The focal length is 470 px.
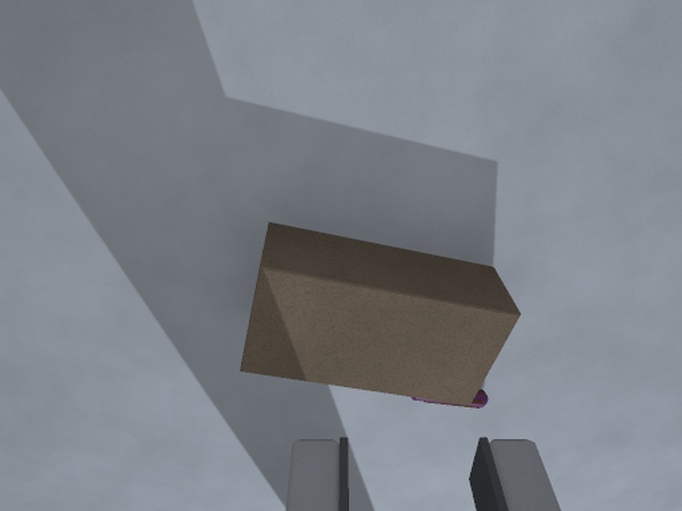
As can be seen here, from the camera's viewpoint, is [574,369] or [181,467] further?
[181,467]

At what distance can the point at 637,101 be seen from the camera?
0.22m

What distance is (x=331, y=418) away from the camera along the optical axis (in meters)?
0.32

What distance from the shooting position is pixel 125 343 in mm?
282

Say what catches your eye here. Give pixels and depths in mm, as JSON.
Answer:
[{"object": "box", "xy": [374, 317], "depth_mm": 223}]

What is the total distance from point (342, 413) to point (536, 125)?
215mm

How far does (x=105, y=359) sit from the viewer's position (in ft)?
0.94

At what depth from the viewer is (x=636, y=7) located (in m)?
0.20

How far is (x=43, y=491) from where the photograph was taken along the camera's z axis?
354 millimetres

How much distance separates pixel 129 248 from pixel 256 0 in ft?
0.45

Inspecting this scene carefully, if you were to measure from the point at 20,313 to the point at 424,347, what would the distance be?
226 millimetres

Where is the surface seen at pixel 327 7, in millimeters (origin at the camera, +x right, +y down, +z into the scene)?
(-6, -102, 193)

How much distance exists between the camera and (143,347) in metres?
0.28

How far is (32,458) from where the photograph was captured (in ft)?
1.09

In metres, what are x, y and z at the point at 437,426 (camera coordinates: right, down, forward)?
(0.068, 0.120, 0.331)

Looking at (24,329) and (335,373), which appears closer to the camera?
(335,373)

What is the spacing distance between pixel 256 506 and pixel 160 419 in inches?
4.62

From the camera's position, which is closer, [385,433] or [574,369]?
[574,369]
